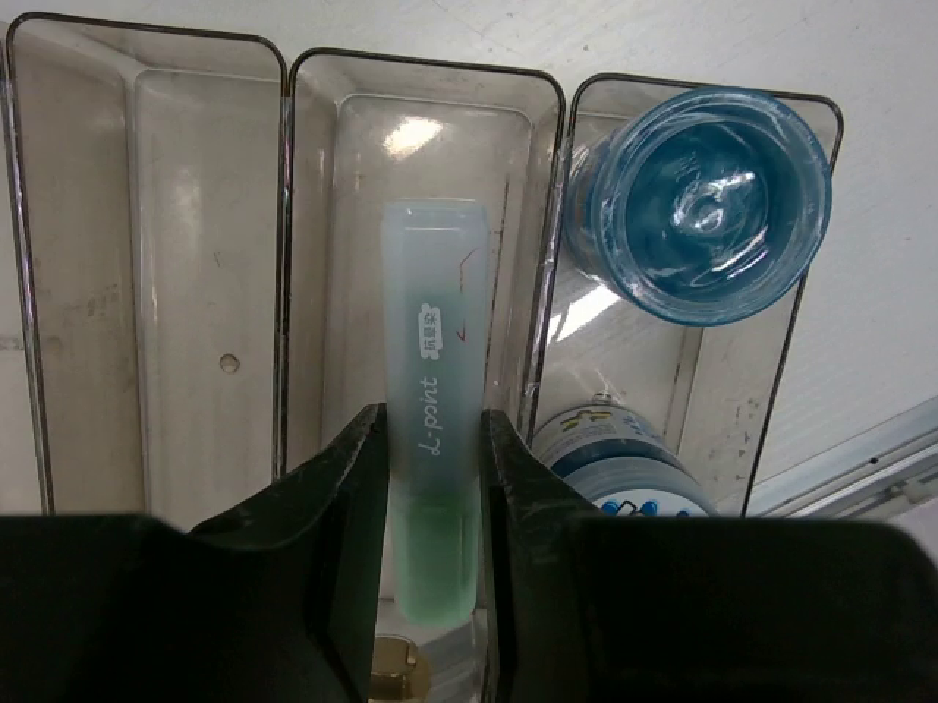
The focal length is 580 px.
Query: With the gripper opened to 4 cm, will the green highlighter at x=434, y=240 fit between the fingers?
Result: Yes
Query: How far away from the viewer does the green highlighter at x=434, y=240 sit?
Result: 12.0 cm
